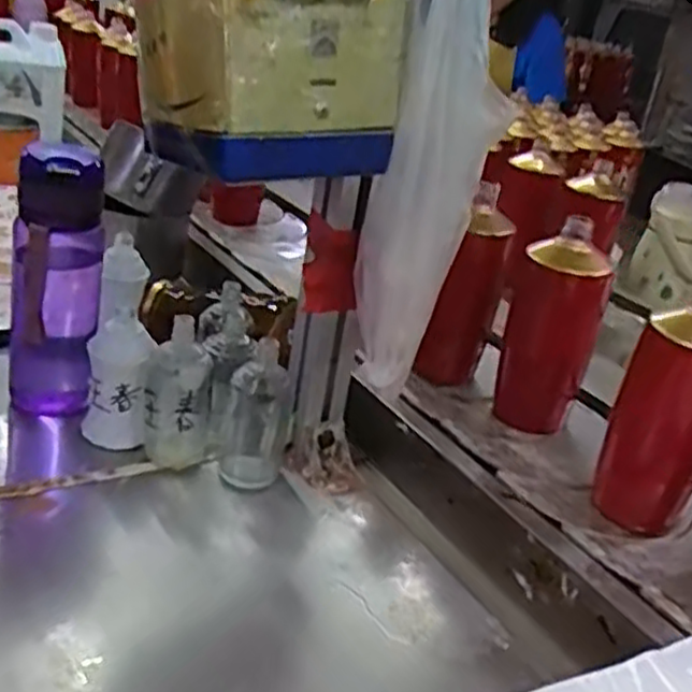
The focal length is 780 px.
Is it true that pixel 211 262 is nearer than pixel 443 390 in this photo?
No

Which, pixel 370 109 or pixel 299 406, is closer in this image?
pixel 370 109

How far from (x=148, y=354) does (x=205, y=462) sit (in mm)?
106

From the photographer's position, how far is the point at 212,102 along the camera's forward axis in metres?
0.461

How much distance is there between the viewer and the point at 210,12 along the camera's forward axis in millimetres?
441

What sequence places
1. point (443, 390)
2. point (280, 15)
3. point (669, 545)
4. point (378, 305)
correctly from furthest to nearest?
point (443, 390) → point (669, 545) → point (378, 305) → point (280, 15)

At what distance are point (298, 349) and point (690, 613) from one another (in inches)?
13.75

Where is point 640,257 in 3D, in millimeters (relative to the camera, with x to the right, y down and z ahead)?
(416, -125, 1104)

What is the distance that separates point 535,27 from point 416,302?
164.2 centimetres

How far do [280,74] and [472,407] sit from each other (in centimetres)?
40.9

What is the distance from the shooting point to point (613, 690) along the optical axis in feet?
1.368

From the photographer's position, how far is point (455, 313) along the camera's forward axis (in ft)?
2.565

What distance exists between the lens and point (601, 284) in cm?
68.6

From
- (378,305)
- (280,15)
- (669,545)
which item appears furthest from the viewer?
(669,545)

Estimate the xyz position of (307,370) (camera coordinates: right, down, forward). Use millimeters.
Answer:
(-32, 20, 654)

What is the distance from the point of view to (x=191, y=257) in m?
1.019

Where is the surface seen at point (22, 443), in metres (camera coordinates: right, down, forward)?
(-0.276, 0.083, 0.663)

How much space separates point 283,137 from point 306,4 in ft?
0.255

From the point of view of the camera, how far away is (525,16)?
1.890m

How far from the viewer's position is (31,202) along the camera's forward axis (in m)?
0.595

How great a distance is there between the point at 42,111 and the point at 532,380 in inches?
34.39

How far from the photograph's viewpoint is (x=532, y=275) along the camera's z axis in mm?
706
